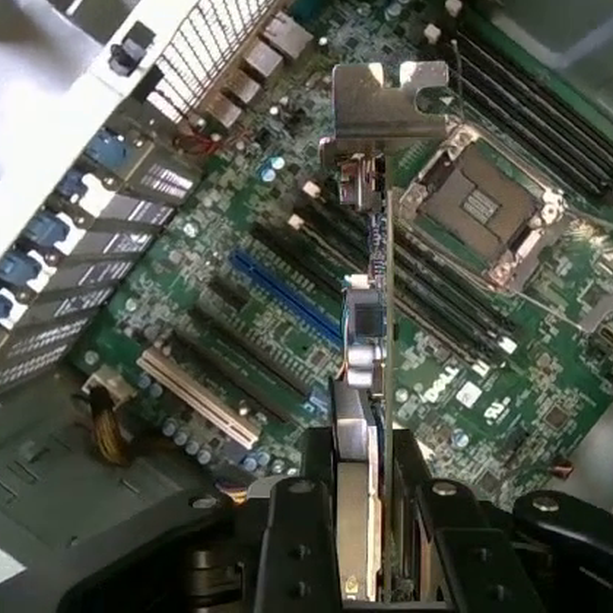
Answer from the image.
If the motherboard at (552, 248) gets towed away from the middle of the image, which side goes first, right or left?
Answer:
right
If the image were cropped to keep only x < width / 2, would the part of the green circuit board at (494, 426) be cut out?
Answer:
yes
